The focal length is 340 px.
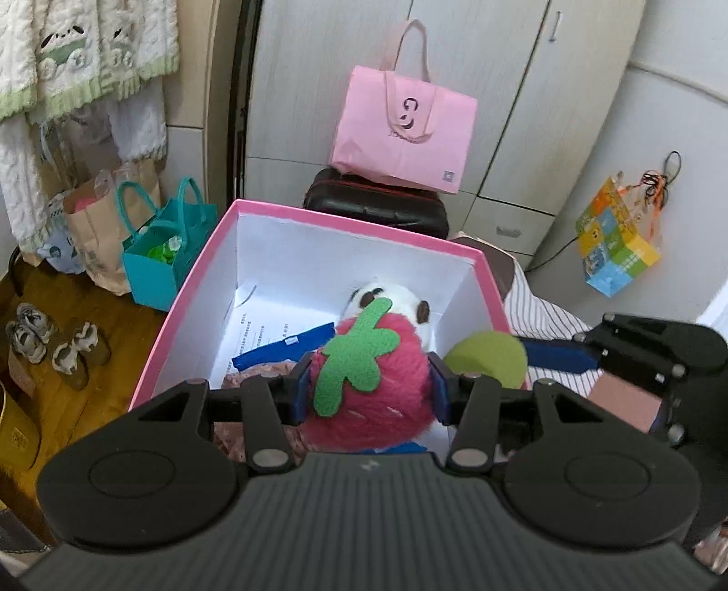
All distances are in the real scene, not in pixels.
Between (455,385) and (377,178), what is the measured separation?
0.72 meters

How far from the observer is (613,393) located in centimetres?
32.8

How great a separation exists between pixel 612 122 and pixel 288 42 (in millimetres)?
979

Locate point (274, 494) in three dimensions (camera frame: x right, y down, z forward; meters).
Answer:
(-0.016, 0.036, 0.048)

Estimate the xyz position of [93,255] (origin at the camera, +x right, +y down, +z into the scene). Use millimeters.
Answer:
(-745, -72, 697)

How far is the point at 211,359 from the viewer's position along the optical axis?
9.22 inches

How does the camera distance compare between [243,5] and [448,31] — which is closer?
[448,31]

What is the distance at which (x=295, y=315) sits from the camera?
300mm

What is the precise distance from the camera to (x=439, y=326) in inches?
12.01

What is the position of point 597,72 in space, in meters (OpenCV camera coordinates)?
(0.672, -0.615, 0.676)

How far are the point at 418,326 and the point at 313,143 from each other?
73.1 centimetres

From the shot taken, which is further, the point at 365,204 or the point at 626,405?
the point at 365,204

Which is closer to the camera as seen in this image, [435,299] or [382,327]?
[382,327]

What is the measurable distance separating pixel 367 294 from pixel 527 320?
0.30 metres

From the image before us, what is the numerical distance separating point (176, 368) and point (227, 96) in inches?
40.11

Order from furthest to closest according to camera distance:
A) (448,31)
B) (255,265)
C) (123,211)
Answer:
1. (123,211)
2. (448,31)
3. (255,265)

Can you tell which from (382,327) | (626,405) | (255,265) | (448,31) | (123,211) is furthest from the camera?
(123,211)

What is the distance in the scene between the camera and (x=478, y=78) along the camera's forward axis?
72.5 centimetres

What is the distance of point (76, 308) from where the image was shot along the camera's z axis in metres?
0.87

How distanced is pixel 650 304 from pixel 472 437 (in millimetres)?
853

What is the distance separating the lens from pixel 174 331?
0.16 meters

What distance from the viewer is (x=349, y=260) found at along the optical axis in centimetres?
26.8

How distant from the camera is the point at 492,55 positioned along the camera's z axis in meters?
0.68
